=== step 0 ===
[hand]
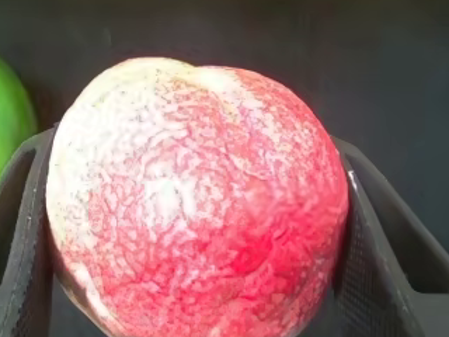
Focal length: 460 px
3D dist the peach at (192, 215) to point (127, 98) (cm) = 3.0
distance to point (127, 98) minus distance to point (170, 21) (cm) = -11.8
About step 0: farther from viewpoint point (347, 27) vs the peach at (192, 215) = point (347, 27)
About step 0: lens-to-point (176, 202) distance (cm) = 8.3
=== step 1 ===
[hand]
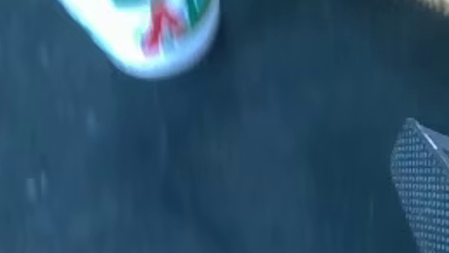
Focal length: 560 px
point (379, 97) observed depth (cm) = 21.9
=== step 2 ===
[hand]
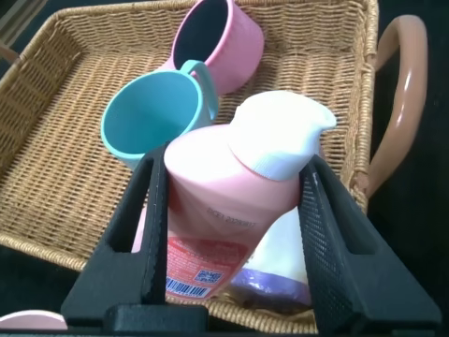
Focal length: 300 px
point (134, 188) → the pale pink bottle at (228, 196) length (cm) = 3.0
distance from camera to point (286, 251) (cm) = 19.2
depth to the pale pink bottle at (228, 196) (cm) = 9.3
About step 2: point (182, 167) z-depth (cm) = 9.7
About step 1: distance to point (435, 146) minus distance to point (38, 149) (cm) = -10.6
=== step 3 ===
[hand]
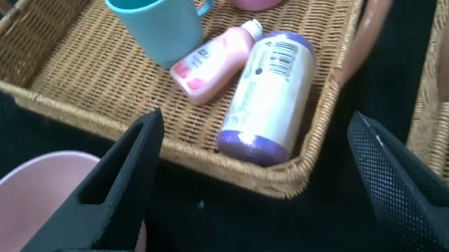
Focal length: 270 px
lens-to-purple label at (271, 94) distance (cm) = 22.1
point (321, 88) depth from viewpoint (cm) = 27.0
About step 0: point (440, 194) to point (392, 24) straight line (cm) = 8.2
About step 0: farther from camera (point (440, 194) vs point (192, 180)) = point (440, 194)
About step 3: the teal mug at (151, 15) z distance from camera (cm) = 24.2
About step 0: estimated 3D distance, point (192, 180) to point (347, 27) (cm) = 16.0
